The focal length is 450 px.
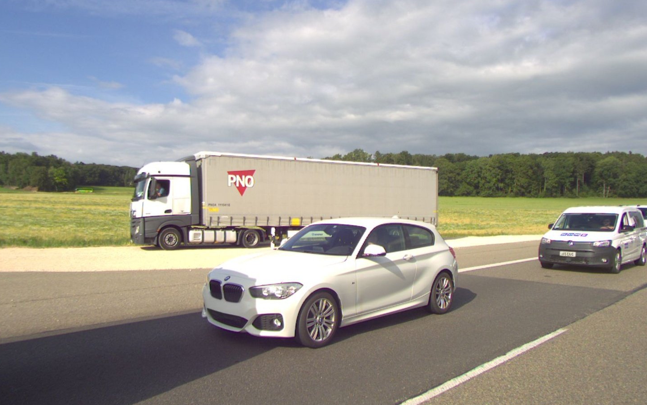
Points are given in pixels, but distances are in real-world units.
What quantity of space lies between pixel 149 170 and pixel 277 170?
578 centimetres

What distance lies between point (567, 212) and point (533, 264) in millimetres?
1833

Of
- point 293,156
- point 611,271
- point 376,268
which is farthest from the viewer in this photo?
point 293,156

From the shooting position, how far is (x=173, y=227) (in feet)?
61.4

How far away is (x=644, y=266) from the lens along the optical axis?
13.9m

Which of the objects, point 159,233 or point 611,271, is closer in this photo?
point 611,271

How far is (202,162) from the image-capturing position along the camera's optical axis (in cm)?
1888

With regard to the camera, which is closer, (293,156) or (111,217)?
(293,156)

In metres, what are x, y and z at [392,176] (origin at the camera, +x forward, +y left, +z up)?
(24.13, -3.57, 1.35)

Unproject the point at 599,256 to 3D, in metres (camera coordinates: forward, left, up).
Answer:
(12.13, -6.95, -1.33)

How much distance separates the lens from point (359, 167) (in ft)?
75.7

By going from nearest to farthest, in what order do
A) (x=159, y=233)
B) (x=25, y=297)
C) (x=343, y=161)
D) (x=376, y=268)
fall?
1. (x=376, y=268)
2. (x=25, y=297)
3. (x=159, y=233)
4. (x=343, y=161)

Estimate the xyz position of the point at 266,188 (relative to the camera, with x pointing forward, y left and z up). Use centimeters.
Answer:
(2030, 265, 64)

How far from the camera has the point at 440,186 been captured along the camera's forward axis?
1019 inches

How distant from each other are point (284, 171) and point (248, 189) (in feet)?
6.68

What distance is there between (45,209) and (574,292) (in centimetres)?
7628

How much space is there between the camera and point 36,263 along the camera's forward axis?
12304 mm

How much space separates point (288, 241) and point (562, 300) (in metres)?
4.98

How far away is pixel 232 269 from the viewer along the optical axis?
5.20m

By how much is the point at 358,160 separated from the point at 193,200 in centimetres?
896

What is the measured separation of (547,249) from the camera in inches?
507

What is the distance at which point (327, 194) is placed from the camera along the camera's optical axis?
22.0 m

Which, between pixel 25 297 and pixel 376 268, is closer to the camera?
pixel 376 268
